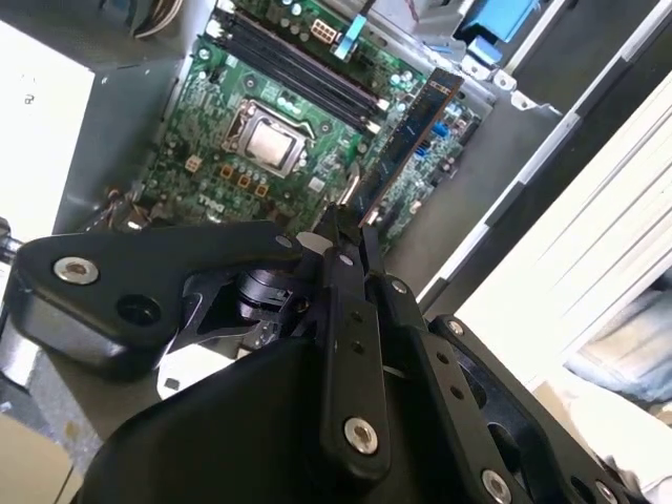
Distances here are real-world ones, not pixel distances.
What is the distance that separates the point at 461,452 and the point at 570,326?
526mm

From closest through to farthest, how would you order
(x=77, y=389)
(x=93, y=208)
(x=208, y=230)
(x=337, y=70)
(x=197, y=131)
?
(x=77, y=389) < (x=208, y=230) < (x=93, y=208) < (x=337, y=70) < (x=197, y=131)

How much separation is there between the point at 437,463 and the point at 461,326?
0.176ft

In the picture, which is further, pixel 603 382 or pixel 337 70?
pixel 603 382

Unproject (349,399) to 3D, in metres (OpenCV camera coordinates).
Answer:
(0.002, 0.024, 0.068)

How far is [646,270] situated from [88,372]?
1.868 ft

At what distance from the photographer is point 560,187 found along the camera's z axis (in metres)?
0.24

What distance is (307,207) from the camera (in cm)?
41.6

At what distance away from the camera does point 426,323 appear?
0.12 m

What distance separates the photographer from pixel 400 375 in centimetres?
9.1

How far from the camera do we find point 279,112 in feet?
1.22

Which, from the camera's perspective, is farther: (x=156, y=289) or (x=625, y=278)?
(x=625, y=278)

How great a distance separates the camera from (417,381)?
85 millimetres

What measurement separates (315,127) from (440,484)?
0.35m

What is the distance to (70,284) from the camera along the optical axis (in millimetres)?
66

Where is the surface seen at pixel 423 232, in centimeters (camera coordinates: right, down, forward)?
(8.2, -1.7, 38.2)

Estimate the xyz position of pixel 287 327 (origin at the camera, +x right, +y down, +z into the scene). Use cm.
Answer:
(-1.3, 2.0, 11.1)

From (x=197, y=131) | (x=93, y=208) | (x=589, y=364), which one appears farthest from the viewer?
(x=589, y=364)

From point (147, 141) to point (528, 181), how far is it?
0.32m

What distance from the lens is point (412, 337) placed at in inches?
3.76

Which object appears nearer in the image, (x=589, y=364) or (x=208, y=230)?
(x=208, y=230)

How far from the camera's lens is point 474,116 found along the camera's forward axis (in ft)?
1.22

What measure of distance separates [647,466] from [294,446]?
3.352 ft
